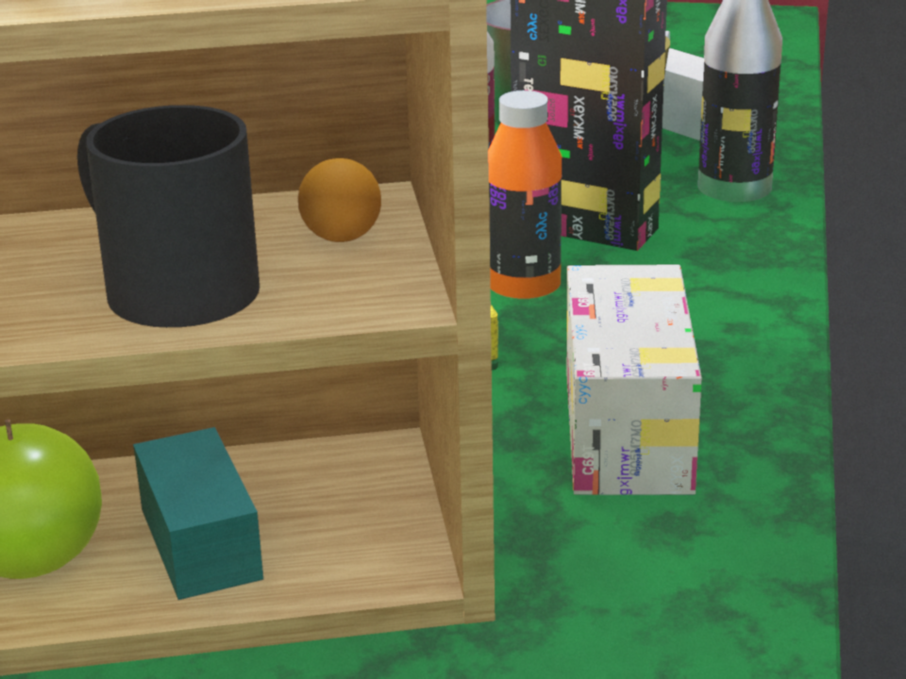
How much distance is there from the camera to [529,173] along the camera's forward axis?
109.9 cm

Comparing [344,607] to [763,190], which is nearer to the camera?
[344,607]

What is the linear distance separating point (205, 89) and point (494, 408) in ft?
0.884

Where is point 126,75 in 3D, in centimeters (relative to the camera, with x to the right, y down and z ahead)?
(-15.8, -12.8, 85.6)

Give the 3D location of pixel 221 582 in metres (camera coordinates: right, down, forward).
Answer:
(-0.112, 0.117, 0.850)

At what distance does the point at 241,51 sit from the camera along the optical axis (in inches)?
33.82

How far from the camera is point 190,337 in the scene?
30.13 inches

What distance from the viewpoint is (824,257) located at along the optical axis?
1184 millimetres

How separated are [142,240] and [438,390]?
18.3 centimetres

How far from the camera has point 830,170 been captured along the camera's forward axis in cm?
286.4

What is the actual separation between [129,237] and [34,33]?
0.355 feet

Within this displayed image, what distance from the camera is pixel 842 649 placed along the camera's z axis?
1806 millimetres

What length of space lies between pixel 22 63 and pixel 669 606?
0.408 meters

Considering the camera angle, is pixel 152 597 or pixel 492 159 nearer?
pixel 152 597

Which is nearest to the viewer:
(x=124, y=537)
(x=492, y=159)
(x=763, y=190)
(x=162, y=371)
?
(x=162, y=371)

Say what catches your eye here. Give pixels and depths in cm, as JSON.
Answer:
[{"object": "ball", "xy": [339, 200], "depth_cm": 81.9}, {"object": "bottle", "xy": [525, 200], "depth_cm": 110.8}]

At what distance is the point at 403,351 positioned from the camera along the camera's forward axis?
772 millimetres

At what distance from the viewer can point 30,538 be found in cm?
82.6
